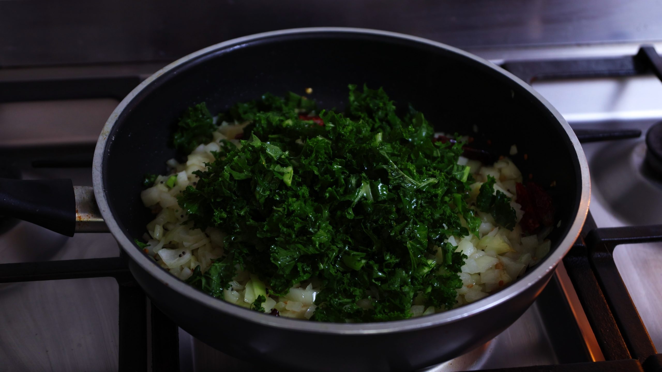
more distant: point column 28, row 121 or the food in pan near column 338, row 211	point column 28, row 121
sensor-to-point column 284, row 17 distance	48.9 cm
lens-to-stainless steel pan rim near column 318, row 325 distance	27.8 cm
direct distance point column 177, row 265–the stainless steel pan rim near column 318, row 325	12.3 cm
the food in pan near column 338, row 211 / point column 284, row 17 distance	21.1 cm
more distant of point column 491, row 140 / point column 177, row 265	point column 491, row 140
